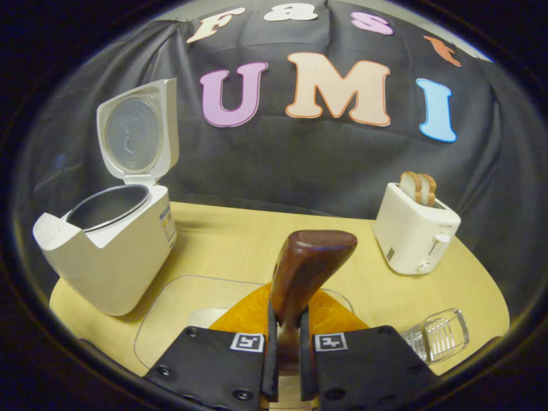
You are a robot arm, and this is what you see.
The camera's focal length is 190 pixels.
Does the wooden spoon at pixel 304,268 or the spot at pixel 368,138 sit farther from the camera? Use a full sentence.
Out of the wooden spoon at pixel 304,268 and the spot at pixel 368,138, the one further from the camera is the spot at pixel 368,138.

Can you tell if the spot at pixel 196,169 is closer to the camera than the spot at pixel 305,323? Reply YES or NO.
NO

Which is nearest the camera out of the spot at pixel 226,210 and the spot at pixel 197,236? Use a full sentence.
The nearer to the camera, of the spot at pixel 226,210 and the spot at pixel 197,236, is the spot at pixel 197,236.

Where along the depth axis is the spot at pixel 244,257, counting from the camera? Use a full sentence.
Seen from the camera, the spot at pixel 244,257 lies at a depth of 37.6 centimetres.

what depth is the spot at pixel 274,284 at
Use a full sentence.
The spot at pixel 274,284 is at a depth of 8.6 centimetres.

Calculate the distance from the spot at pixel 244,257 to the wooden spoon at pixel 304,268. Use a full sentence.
In the real scene, the spot at pixel 244,257 and the wooden spoon at pixel 304,268 are separated by 33.0 centimetres, point to point.

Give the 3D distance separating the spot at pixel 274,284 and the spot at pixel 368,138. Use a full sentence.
A straight line from the spot at pixel 274,284 to the spot at pixel 368,138 would be 62.3 centimetres long.

